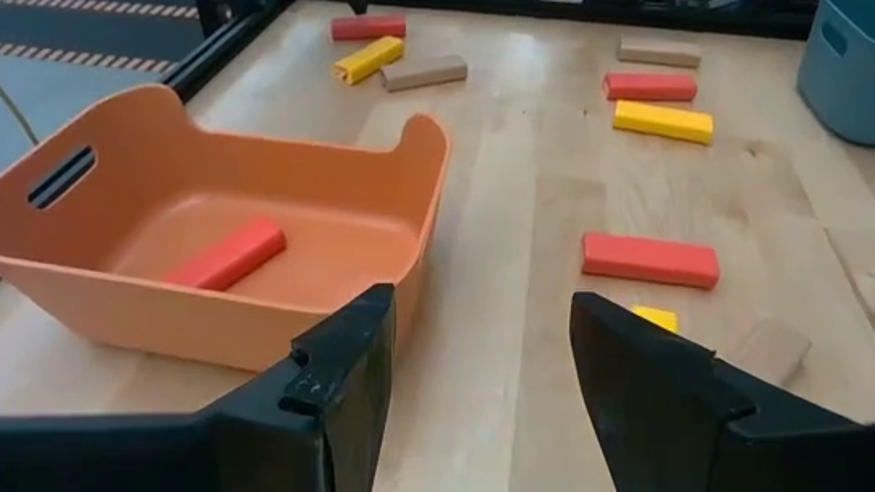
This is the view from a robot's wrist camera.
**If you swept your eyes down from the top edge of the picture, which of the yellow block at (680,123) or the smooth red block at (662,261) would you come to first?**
the yellow block

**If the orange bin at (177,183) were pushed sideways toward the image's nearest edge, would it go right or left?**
left

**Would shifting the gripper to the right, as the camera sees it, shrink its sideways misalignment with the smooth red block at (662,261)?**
yes

